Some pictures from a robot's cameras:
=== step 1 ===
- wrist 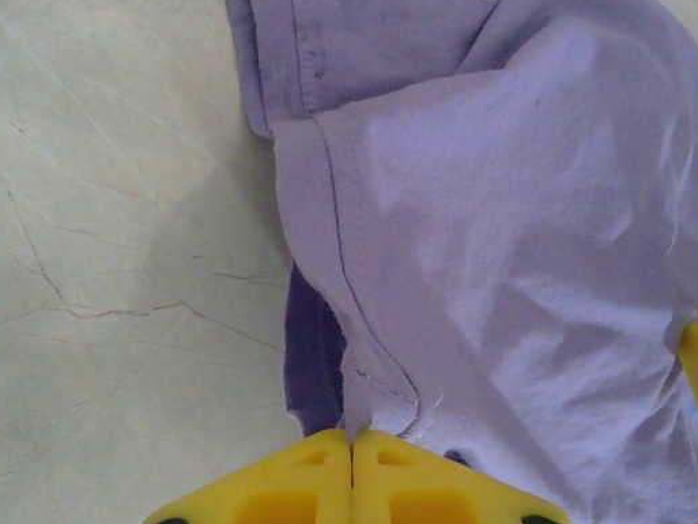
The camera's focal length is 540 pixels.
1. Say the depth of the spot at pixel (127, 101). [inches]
It's roughly 7.2 in from the lens.
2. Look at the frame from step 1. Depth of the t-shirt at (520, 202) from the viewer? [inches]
8.4 in from the camera.
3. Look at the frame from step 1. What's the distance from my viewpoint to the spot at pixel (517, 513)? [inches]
Looks like 2.5 in.
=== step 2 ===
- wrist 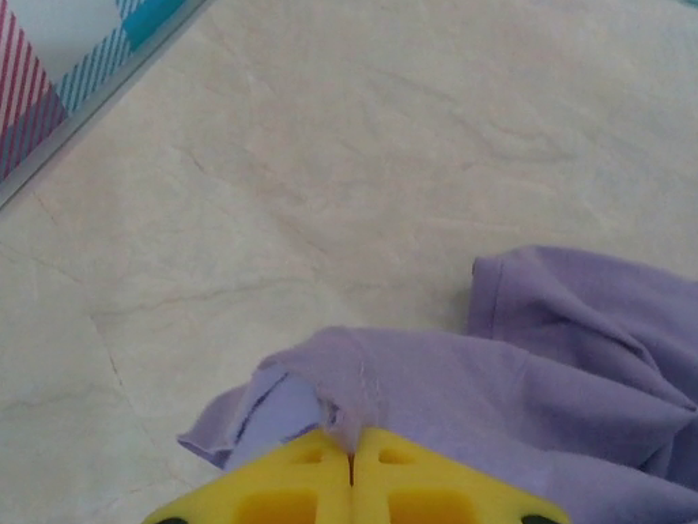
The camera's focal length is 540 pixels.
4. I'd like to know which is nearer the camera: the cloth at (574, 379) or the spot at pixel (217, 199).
That would be the cloth at (574, 379).
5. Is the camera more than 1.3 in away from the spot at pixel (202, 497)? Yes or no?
yes
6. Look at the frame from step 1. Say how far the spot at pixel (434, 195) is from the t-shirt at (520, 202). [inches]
That's roughly 1.9 in.
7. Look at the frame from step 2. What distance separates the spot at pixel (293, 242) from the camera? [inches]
Depth: 13.8 in.
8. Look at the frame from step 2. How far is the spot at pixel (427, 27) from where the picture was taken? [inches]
Close to 18.0 in.
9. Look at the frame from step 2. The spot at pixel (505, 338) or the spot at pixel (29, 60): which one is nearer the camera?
Going with the spot at pixel (505, 338).
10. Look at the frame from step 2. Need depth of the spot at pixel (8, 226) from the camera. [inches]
Somewhere near 13.4 in.
